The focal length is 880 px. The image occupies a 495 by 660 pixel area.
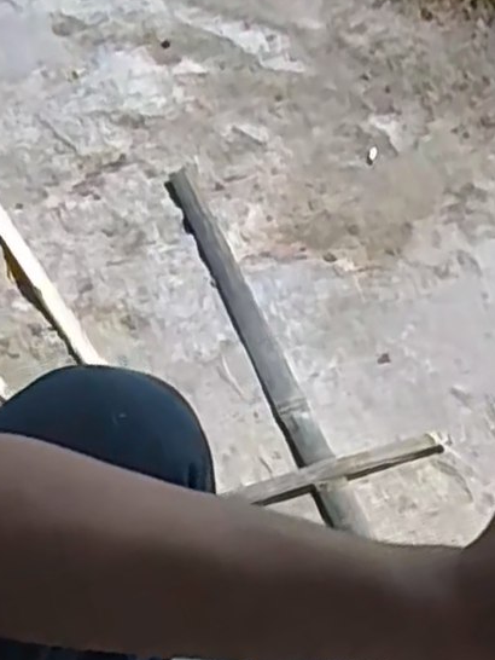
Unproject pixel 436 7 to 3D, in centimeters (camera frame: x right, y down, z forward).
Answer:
(36.9, -63.1, 177.1)

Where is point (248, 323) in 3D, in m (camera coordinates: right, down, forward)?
(0.000, -0.008, 1.155)

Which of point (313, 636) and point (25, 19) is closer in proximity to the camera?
point (313, 636)

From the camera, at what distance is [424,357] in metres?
1.171

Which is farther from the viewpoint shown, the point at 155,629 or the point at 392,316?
the point at 392,316

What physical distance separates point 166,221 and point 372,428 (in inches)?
17.43

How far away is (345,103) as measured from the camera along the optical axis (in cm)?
156.5

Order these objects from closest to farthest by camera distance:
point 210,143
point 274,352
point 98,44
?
1. point 274,352
2. point 210,143
3. point 98,44

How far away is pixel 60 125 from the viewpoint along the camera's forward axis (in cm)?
144.4

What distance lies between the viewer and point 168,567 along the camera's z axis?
1.046 ft

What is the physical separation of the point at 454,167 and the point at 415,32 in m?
0.411

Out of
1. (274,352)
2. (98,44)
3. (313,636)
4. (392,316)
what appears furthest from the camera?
(98,44)

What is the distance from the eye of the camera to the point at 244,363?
113.6 centimetres

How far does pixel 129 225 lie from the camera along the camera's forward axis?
129.6 cm

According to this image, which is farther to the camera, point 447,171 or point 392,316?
point 447,171

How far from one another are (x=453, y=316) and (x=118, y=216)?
19.66 inches

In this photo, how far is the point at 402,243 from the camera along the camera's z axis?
132.0 cm

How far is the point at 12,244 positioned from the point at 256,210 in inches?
14.39

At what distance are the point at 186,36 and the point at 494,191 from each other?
648 millimetres

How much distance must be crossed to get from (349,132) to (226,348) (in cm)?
53.6

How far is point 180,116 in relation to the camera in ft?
4.876

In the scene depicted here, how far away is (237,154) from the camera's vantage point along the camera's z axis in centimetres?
143.5

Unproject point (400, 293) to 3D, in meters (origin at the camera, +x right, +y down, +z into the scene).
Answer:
(0.213, -0.051, 1.254)
